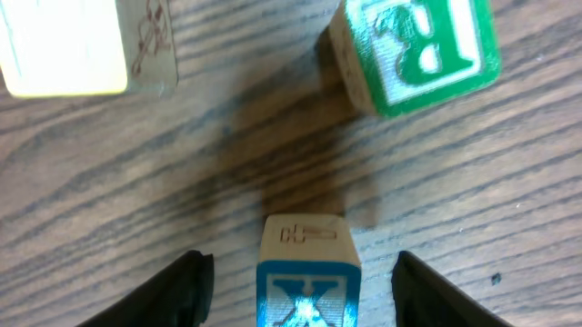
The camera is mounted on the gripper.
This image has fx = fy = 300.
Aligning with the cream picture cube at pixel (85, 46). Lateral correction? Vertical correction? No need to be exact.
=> The sideways and vertical offset from the gripper's axis to the cream picture cube at pixel (85, 46) is 46 mm to the left and 67 mm up.
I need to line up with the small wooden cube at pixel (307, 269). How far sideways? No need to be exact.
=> The lateral move that lines the hand up with the small wooden cube at pixel (307, 269) is 5 mm to the right.
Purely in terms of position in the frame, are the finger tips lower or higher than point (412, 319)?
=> The finger tips are higher in the frame.
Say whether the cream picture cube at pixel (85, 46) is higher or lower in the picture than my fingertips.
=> In the picture, the cream picture cube at pixel (85, 46) appears higher than the fingertips.
